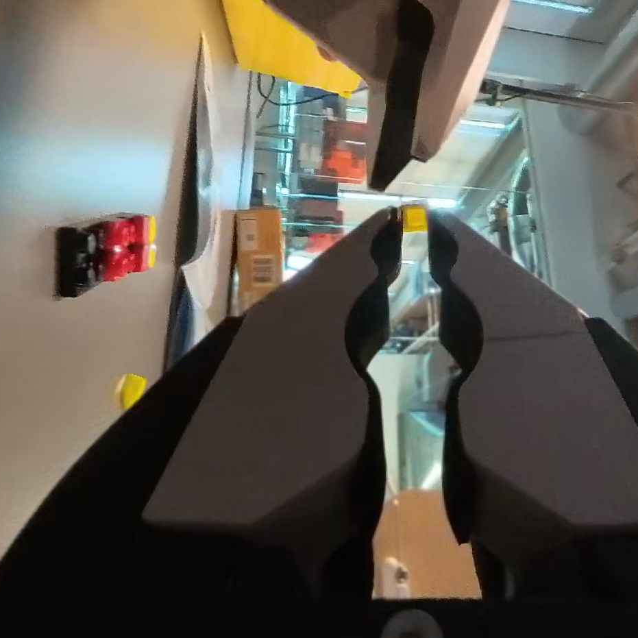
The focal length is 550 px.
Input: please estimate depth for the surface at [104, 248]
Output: About 15.1 cm.
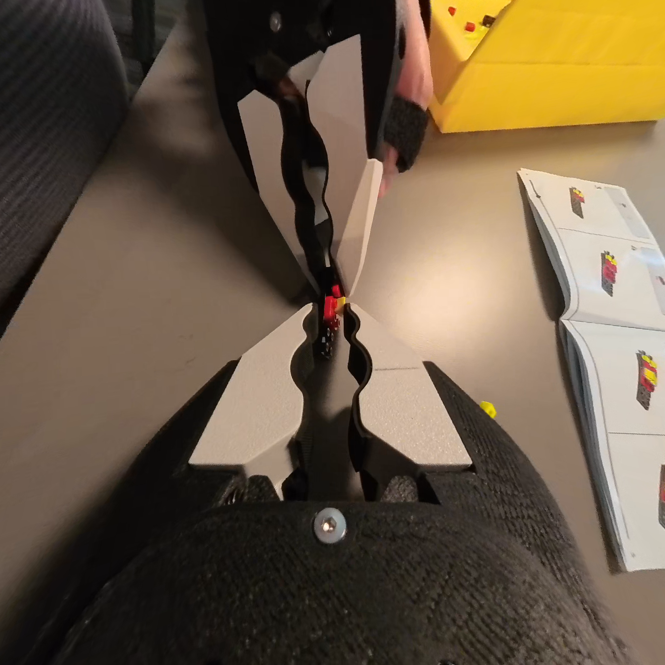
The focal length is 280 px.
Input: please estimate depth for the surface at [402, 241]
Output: About 18.5 cm.
